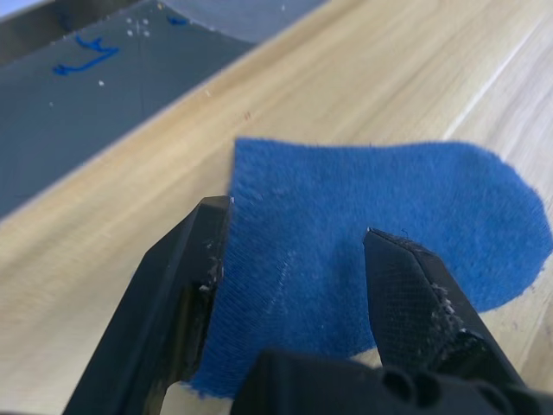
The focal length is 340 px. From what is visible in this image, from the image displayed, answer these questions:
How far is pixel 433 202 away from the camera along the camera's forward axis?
0.135m

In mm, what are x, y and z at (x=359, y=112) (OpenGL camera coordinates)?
(45, 52, -185)

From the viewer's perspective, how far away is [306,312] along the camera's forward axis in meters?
0.103

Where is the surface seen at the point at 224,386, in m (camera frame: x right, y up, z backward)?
(-0.014, -0.047, -0.089)

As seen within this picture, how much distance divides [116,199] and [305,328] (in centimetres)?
8.5

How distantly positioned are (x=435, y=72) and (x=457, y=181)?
0.325 ft

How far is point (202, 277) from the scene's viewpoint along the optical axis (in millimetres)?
64

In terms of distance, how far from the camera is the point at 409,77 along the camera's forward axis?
0.672 feet

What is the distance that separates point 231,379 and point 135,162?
0.298 feet

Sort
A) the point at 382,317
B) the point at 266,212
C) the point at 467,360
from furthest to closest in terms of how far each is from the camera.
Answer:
the point at 266,212 → the point at 382,317 → the point at 467,360

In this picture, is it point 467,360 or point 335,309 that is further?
point 335,309

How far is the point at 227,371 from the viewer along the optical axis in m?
0.090

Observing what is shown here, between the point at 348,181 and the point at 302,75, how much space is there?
86 mm

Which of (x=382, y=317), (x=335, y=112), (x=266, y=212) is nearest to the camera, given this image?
(x=382, y=317)

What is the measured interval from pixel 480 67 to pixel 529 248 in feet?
0.454

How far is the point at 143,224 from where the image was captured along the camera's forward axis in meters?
0.128

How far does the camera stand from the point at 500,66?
0.726ft

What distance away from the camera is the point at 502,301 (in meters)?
0.129

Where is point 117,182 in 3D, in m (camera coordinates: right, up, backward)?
(-0.062, 0.010, -0.132)

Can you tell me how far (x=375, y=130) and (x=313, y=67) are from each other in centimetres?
5.4

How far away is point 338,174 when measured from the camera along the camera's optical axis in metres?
0.138

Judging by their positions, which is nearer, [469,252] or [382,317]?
[382,317]

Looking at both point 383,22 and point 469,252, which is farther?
point 383,22
